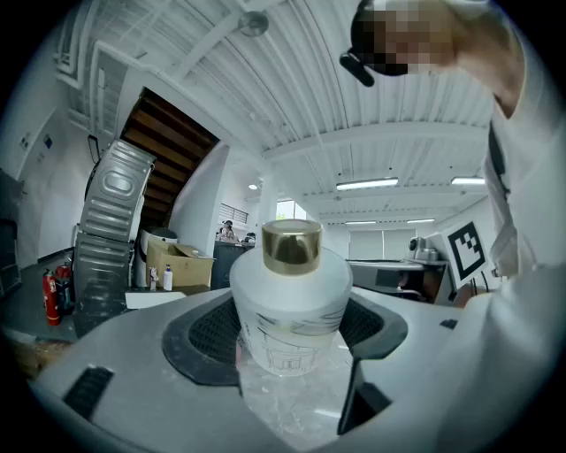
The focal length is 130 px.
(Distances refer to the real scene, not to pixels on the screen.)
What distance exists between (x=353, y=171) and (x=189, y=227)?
121.44 inches

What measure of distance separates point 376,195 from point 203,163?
150.68 inches

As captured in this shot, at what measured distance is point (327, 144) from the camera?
1624mm

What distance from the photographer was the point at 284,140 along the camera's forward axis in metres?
1.872

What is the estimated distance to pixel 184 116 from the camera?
3.968 ft

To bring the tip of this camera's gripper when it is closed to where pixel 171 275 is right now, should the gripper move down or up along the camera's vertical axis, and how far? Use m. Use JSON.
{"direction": "down", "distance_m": 0.341}

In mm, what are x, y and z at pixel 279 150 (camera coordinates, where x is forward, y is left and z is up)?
(1970, 69, 1196)

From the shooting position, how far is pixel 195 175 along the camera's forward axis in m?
2.160

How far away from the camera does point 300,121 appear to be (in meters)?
1.522

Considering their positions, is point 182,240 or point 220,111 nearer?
point 220,111

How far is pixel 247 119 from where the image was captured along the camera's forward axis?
149.3 cm

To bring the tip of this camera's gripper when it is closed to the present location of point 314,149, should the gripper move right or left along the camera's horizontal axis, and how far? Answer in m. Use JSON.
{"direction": "right", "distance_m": 0.425}

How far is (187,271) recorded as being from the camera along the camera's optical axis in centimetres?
100.8

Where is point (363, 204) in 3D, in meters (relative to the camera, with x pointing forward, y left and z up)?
(3.972, -2.604, 0.683)

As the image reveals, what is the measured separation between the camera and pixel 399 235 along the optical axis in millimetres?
4948

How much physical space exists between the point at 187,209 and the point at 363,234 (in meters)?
6.650

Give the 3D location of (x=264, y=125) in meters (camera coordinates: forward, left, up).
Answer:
(1.604, 0.271, 1.408)

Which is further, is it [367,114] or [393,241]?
[393,241]

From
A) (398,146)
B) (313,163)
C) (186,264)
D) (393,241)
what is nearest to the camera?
(186,264)

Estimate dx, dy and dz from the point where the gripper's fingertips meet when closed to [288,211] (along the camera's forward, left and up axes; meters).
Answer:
(6.020, -0.201, 0.690)

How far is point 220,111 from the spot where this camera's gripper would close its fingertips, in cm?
198.1

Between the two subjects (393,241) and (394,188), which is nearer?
(394,188)

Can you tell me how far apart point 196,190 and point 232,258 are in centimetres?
126.6

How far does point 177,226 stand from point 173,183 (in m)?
0.776

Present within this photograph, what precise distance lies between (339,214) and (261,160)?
3899 mm

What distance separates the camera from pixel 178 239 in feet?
6.400

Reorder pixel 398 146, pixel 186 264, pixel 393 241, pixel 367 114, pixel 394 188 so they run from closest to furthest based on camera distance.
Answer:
pixel 186 264 < pixel 367 114 < pixel 398 146 < pixel 394 188 < pixel 393 241
